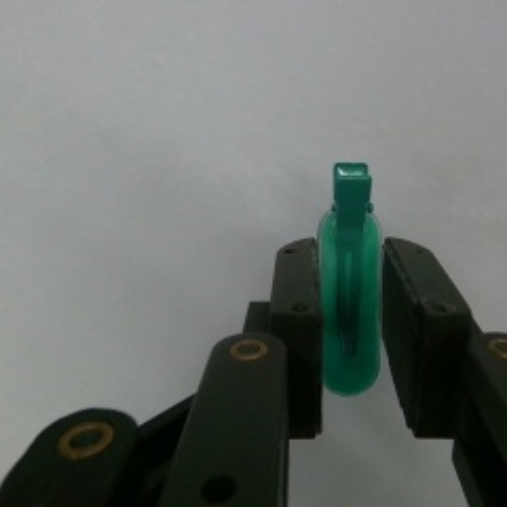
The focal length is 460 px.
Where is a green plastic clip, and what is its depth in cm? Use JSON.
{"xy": [349, 227], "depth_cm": 9.5}
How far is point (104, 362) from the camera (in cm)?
14.0
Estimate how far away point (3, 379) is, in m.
0.142
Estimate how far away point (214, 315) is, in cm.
13.7
